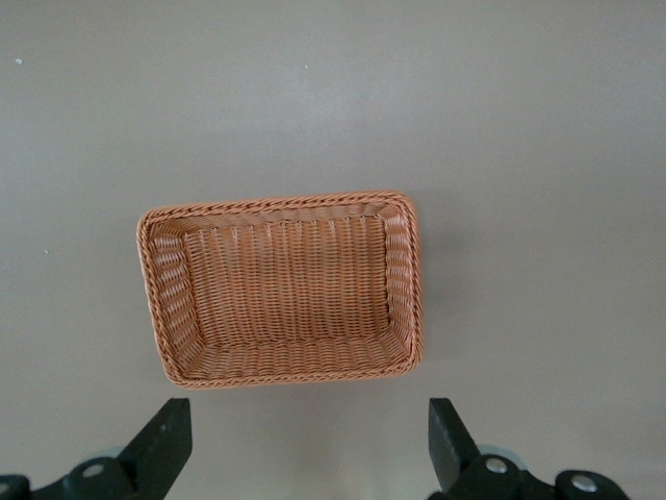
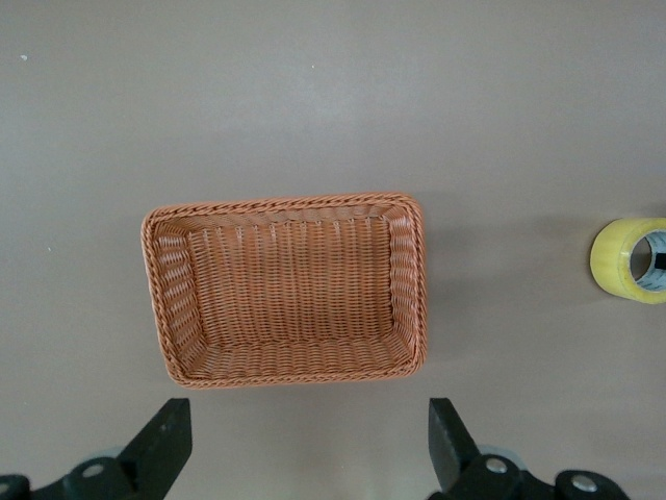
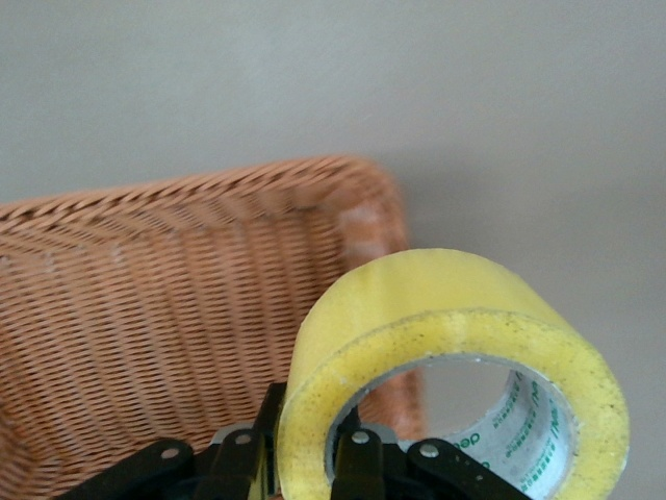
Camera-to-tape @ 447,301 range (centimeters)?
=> 11.0 cm
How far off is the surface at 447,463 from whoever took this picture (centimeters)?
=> 10.3 cm
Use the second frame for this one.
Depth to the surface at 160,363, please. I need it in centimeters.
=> 58.8 cm
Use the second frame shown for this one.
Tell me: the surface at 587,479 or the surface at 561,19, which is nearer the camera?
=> the surface at 587,479
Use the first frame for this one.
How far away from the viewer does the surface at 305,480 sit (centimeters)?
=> 63.4 cm
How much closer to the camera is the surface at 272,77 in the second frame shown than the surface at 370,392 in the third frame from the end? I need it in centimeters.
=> 9.4 cm
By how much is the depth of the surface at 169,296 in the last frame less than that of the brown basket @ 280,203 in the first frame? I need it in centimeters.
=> 19.8 cm
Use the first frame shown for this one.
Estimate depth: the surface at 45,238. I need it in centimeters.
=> 55.2 cm
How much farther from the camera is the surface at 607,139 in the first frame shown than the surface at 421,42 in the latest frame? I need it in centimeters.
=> 26.5 cm
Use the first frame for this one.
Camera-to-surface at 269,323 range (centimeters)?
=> 57.3 cm
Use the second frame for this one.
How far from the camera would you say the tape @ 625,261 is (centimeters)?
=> 51.3 cm
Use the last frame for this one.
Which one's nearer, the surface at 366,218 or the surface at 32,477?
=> the surface at 366,218
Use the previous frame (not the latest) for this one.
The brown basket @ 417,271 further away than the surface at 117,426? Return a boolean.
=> false
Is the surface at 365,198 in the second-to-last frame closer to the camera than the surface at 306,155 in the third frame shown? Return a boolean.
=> false
